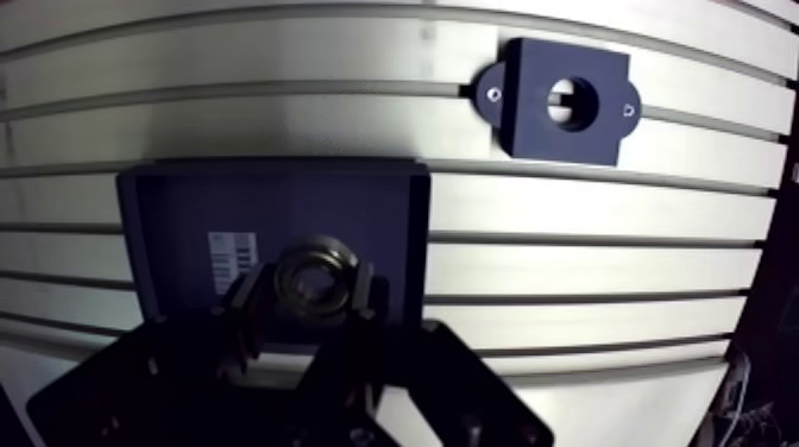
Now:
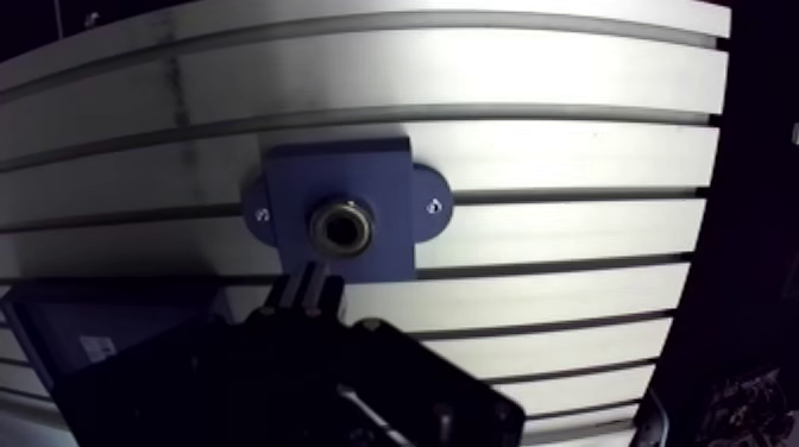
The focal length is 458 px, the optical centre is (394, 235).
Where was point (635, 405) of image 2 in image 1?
[726, 341]
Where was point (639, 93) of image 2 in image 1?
[748, 55]
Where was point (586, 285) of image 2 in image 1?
[709, 206]
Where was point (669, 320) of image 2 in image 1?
[758, 252]
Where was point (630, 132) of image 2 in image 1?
[743, 83]
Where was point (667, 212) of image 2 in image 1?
[762, 151]
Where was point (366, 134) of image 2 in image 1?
[583, 46]
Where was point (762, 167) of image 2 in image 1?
hidden
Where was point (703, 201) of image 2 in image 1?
[783, 148]
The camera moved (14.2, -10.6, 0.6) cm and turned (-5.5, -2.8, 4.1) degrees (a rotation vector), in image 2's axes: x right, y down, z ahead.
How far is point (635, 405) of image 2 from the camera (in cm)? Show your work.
Same point in image 1: (726, 341)
Lens distortion: too large to triangulate
Estimated depth ~ 34.9 cm
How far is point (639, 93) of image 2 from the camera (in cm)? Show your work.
Same point in image 1: (748, 55)
Lens distortion: too large to triangulate
Estimated depth ~ 22.5 cm
